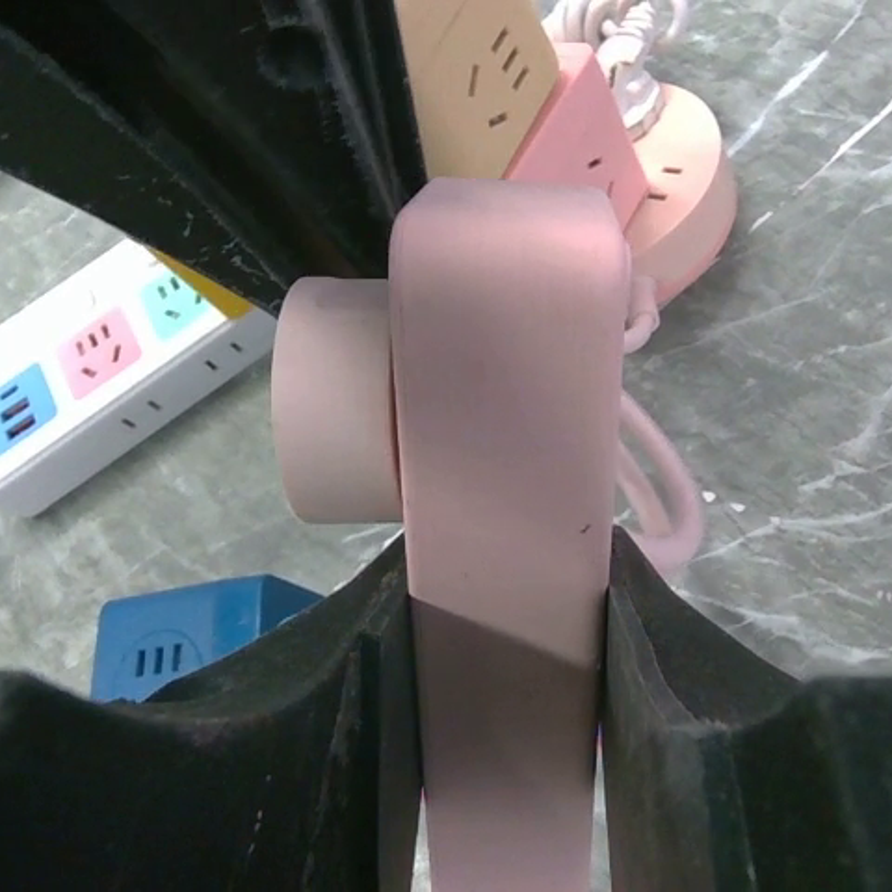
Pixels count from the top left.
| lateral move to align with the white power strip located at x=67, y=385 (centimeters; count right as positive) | -19.4 |
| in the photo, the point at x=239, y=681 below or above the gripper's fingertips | below |
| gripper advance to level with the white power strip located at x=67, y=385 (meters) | 0.149 |
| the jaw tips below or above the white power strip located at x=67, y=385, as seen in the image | below |
